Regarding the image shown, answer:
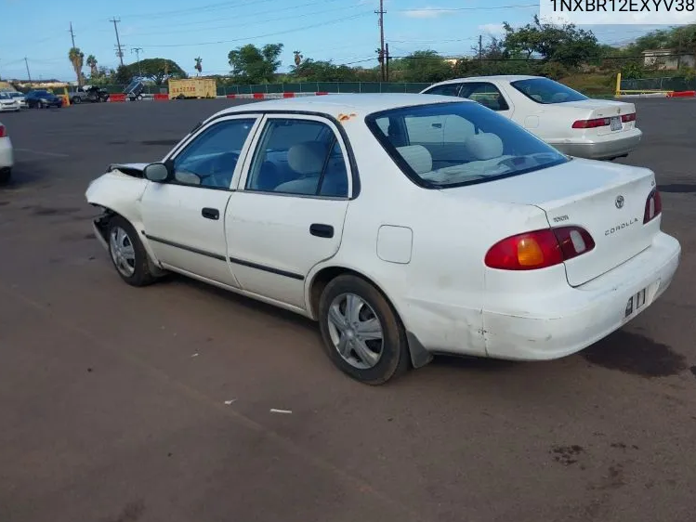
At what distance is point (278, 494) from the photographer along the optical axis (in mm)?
2957

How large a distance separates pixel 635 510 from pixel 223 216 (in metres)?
3.02

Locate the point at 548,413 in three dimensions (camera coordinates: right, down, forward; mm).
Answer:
(1049, 799, 3485)

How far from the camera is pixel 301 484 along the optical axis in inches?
119

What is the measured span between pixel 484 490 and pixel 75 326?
3.48 meters

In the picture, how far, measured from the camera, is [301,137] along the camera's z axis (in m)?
4.24

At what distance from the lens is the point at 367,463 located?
315 cm

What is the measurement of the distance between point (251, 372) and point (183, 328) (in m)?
1.01

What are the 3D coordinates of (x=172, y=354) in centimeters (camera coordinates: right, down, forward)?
(-117, 62, 451)

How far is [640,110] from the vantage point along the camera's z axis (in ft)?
82.1

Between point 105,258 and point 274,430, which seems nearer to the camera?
point 274,430

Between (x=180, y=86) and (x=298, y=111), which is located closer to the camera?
(x=298, y=111)

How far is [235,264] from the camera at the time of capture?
4.55m

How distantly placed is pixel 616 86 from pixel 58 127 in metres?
31.2

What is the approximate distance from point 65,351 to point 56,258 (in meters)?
2.80

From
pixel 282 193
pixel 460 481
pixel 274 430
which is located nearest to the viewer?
pixel 460 481

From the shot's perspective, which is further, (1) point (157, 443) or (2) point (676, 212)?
(2) point (676, 212)

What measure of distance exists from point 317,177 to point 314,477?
1787mm

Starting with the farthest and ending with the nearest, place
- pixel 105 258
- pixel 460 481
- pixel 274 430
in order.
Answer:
pixel 105 258, pixel 274 430, pixel 460 481

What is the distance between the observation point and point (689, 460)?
9.86 feet

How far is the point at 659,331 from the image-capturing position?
4439 millimetres

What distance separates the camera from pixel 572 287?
3244mm

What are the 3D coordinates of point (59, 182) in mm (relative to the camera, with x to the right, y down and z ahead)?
(-5195, -1411, 12272)
